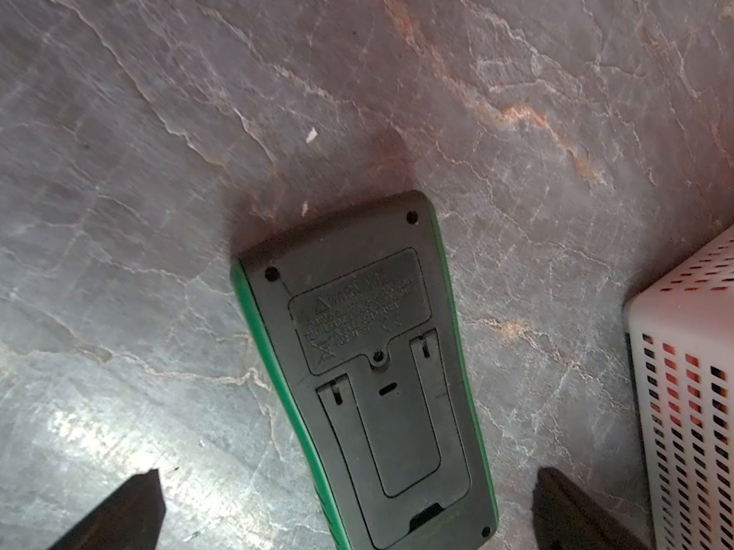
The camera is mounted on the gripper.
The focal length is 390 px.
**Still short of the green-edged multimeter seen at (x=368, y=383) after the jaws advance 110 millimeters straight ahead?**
no

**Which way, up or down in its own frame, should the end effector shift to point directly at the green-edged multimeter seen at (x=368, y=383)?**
down

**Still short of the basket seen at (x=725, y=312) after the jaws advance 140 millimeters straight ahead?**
no

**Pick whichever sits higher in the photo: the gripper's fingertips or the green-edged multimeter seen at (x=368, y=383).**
the green-edged multimeter seen at (x=368, y=383)

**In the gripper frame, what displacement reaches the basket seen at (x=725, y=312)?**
right 0.201 meters, then down 0.021 meters, then forward 0.109 meters

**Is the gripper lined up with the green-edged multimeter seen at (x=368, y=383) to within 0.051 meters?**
yes

